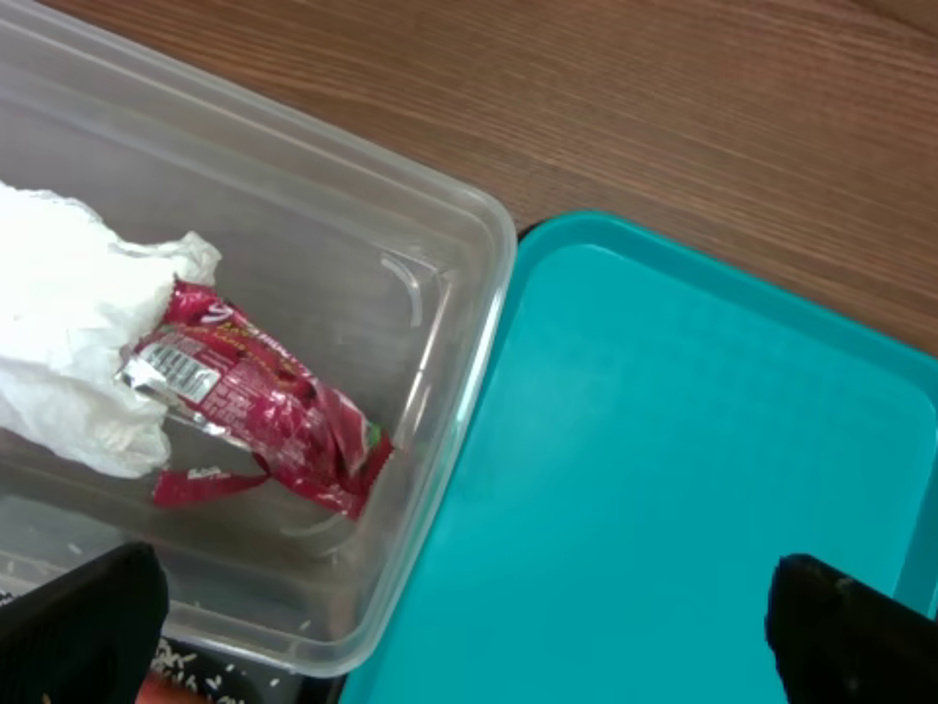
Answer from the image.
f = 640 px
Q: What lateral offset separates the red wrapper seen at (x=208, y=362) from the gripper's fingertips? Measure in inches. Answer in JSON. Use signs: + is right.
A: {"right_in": -4.0}
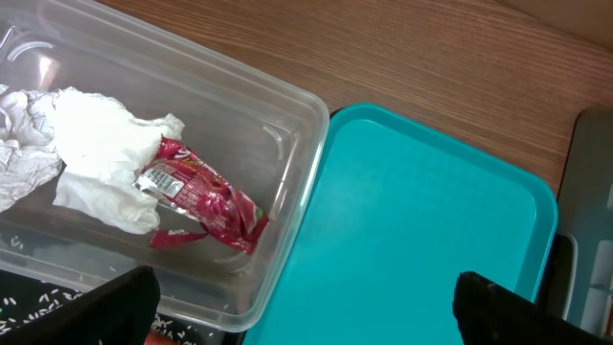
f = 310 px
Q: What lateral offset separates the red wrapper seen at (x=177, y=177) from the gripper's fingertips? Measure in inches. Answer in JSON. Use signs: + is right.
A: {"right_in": -4.1}
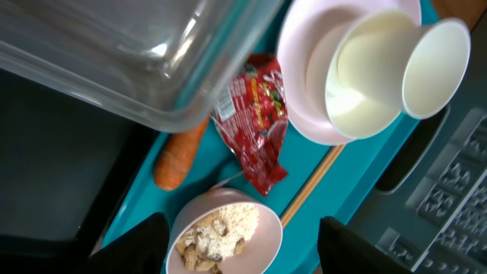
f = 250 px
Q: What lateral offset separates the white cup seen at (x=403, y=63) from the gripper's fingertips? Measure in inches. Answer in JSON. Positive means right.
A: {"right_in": 4.6}
